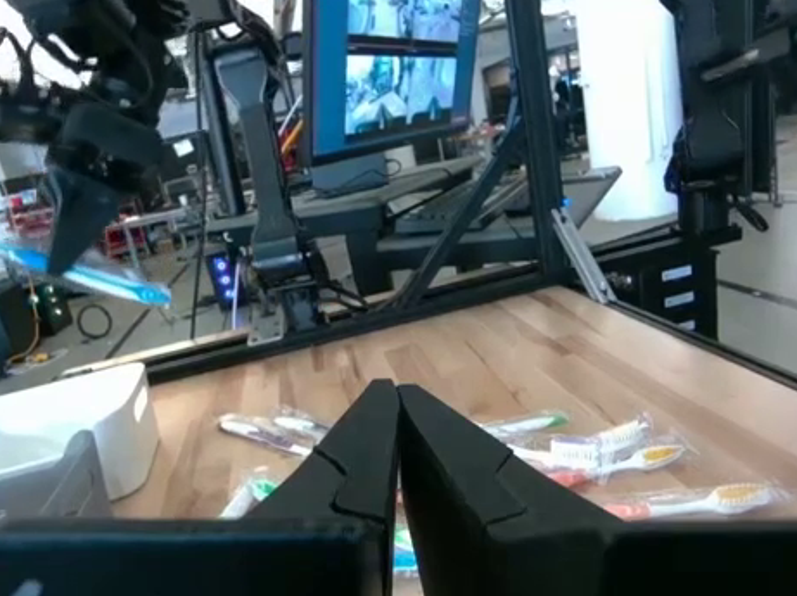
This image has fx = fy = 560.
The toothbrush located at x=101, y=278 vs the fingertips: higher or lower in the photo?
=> higher
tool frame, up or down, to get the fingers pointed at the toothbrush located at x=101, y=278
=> down
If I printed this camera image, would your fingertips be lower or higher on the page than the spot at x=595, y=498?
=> higher
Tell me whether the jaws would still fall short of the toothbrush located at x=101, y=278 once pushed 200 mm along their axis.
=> yes
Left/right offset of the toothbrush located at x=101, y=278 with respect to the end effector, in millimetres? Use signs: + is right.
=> -194
